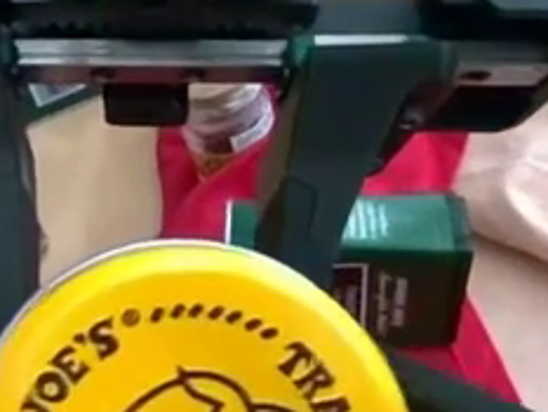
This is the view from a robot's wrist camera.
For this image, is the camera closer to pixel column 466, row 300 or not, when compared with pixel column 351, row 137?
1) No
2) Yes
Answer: 1
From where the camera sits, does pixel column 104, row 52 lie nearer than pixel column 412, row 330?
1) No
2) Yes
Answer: 2
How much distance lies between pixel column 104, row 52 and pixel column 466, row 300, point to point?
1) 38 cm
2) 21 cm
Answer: 2
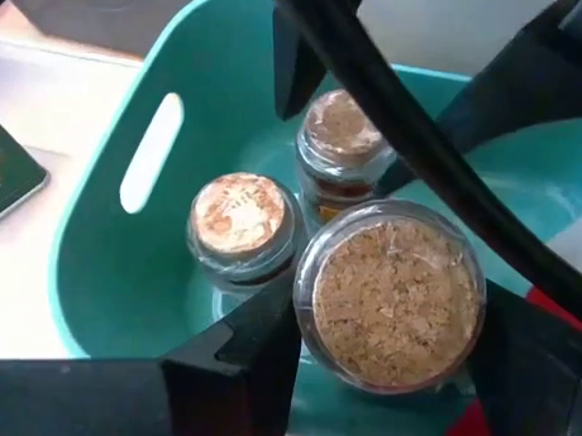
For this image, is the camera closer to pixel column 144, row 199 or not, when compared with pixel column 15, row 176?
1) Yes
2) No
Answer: 1
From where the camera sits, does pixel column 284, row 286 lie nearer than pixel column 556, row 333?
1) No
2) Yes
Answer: 1
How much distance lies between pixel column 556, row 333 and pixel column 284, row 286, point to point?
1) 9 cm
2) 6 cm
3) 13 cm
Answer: 2
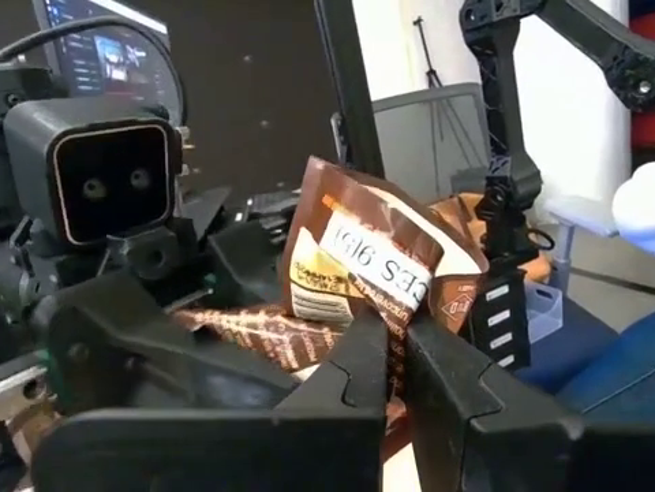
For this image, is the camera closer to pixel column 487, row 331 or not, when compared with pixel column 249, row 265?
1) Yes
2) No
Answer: 2
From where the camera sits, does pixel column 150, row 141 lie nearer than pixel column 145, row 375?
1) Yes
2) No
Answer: 2
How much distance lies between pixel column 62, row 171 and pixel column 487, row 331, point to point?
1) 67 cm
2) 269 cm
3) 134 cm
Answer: 1
